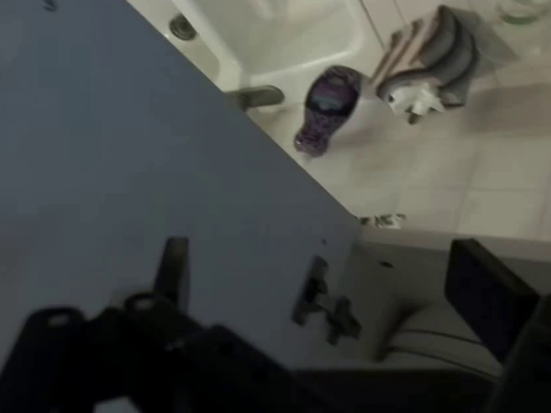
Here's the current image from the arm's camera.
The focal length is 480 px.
Let me know the depth of the metal hinge located at <312, 291>.
Answer:
That's 0.445 m.
Depth estimate for the spot at pixel <405, 363>, please.
Answer:
It's 0.502 m away.
From the camera, how far is the spot at pixel <533, 165>?
Answer:
Close to 0.790 m.
what is distance of the spot at pixel <235, 26> to the camera
Answer:
The spot at pixel <235, 26> sits about 1.191 m away.
What's the camera's distance to the spot at pixel <394, 316>?
Answer:
About 0.551 m from the camera.
Determine whether the spot at pixel <175, 412> or the spot at pixel <366, 122> is closer to the camera.
Answer:
It looks like the spot at pixel <175, 412> is nearer.
